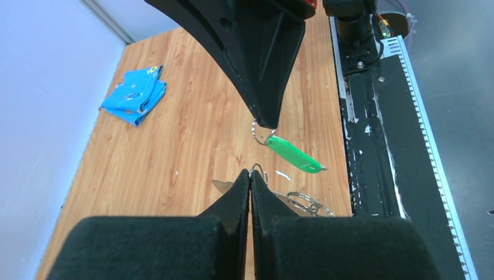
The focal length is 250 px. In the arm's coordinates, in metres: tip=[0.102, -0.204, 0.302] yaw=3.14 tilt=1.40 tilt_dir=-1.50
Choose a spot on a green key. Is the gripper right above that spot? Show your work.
Green key: at (277, 143)
Where the gripper would land: (328, 242)
Gap right in the image: about 0.008 m (measured parallel to the ground, though from here the point appears left of the landing spot)
Gap up in the image: about 0.036 m
Image right, in the arm's axes = (cos(yaw), sin(yaw)) = (cos(3.14), sin(3.14)) = (-1.000, 0.002)
Image up, in the arm's axes = (-sin(yaw), cos(yaw)) = (-0.002, -1.000)
Move = gap right * image right + gap up * image up = 0.008 * (-1.000, 0.002) + 0.036 * (-0.002, -1.000) = (-0.008, -0.036) m
New position = tip + move = (0.102, -0.204) + (-0.008, -0.036) = (0.094, -0.240) m
Distance to move = sqrt((-0.008)^2 + (-0.036)^2) = 0.037 m
Lined up (within 0.02 m)? 0.037 >= 0.02, so no
